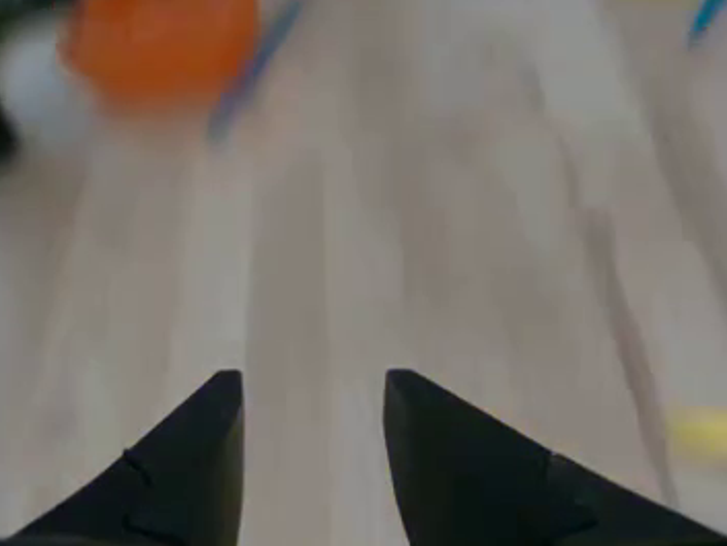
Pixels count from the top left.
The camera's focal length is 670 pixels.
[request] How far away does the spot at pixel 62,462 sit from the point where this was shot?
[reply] That's 35.4 centimetres.
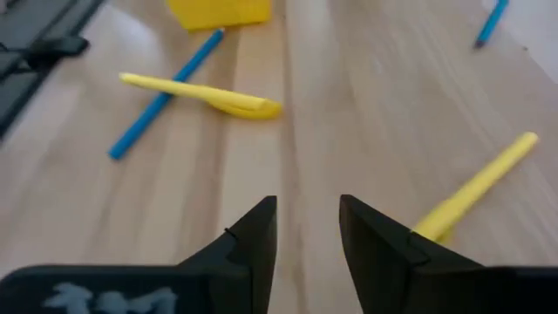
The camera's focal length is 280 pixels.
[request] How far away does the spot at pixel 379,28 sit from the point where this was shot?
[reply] That's 25.8 centimetres.
